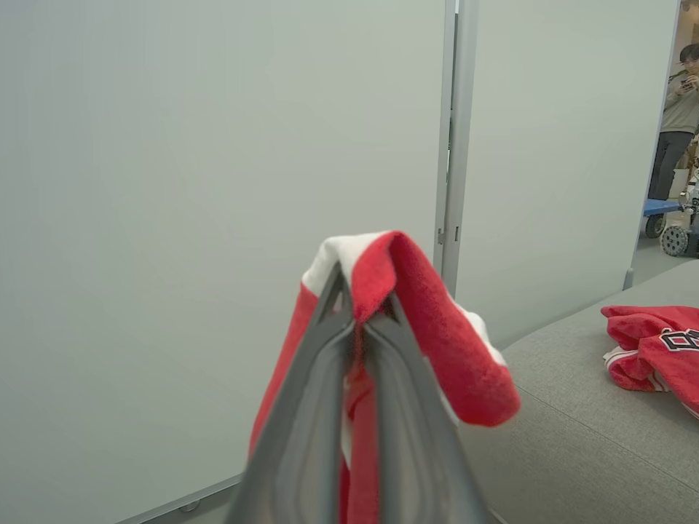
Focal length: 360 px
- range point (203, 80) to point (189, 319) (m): 0.355
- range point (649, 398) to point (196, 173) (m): 0.690
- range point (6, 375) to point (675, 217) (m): 3.479
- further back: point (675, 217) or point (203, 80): point (675, 217)
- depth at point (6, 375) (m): 0.452
